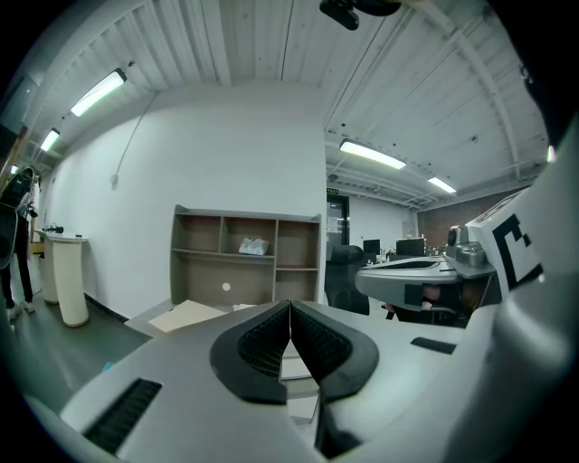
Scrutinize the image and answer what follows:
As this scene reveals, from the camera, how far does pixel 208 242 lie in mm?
817

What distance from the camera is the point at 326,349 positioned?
0.213 ft

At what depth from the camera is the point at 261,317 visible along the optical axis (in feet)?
0.260

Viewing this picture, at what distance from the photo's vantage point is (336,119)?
1615 millimetres

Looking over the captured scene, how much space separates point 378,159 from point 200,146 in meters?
2.285

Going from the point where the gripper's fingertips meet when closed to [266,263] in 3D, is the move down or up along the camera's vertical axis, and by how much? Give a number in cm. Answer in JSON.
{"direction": "down", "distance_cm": 14.3}

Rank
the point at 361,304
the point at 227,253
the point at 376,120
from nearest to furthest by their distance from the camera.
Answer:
the point at 227,253
the point at 361,304
the point at 376,120

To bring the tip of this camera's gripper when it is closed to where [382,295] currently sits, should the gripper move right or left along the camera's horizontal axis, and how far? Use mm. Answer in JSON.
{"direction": "right", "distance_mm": 81}

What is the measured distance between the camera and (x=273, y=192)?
0.908m

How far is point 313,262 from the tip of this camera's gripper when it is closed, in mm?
766

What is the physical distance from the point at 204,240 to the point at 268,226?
433 millimetres

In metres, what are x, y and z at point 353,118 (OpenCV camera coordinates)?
(0.935, -1.672, 1.542)

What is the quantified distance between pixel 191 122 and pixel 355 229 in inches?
157.10

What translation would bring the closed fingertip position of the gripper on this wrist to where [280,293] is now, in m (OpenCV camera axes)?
(-0.069, 0.347, 0.747)

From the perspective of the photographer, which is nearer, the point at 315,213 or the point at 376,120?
the point at 315,213

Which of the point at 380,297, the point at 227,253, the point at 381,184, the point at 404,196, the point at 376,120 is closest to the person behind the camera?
the point at 380,297

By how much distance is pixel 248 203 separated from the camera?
88.0 centimetres

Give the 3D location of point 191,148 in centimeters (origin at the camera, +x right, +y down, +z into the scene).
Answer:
(-79.0, -68.2, 85.9)

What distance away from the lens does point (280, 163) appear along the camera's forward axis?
3.061 ft

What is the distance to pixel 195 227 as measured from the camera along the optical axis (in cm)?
81.2

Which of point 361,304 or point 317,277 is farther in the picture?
point 361,304

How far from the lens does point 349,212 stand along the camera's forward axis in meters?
3.650

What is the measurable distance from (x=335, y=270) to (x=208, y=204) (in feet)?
3.645

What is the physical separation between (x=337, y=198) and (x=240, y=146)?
129.75 inches

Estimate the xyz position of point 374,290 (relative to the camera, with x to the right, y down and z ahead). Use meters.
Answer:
(0.084, 0.057, 0.116)

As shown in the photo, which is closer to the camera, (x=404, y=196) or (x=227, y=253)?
(x=227, y=253)

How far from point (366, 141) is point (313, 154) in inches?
70.88
